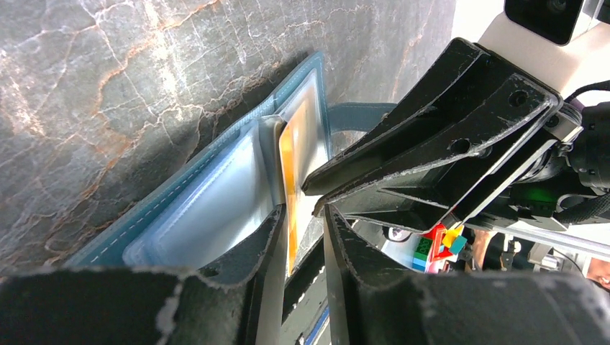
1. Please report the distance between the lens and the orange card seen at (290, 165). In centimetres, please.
Roughly 15.5cm
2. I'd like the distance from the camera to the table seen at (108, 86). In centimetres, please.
Roughly 9.2cm
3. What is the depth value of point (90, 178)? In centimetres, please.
Roughly 9.3cm
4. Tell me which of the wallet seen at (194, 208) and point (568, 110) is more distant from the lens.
Point (568, 110)
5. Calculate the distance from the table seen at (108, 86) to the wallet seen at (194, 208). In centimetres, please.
Roughly 4.9cm
